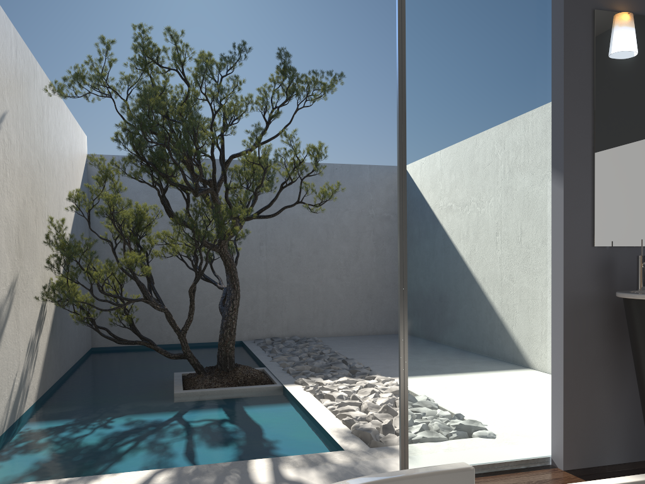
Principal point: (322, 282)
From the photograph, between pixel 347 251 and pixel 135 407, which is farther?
pixel 347 251

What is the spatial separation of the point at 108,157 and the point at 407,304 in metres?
6.47

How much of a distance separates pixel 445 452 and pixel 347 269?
6082mm

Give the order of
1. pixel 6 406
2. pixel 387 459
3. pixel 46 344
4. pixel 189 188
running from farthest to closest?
1. pixel 46 344
2. pixel 189 188
3. pixel 6 406
4. pixel 387 459

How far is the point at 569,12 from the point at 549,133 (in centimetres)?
62

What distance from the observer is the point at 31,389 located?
4601 millimetres

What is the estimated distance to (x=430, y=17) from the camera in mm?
2875

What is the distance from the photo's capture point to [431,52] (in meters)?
2.88

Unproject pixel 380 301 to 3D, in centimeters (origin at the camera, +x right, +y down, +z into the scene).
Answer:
(95, 31, 909)

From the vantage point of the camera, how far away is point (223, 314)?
552 cm

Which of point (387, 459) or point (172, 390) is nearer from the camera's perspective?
point (387, 459)

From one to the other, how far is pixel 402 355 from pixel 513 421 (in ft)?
2.54

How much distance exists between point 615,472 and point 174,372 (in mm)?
4632

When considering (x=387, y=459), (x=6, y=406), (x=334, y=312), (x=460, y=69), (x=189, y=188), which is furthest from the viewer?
(x=334, y=312)

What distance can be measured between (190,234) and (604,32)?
6.36 m

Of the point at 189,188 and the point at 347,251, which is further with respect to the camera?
the point at 347,251

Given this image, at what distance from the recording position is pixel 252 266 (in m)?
8.54

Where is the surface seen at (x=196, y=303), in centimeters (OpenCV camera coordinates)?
(-189, 31, 834)

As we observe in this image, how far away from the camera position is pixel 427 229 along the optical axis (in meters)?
2.90

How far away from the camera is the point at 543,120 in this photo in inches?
121

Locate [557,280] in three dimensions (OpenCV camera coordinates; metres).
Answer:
(1.28, -0.01, 3.04)

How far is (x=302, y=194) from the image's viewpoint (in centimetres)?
871

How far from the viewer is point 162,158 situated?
15.0ft
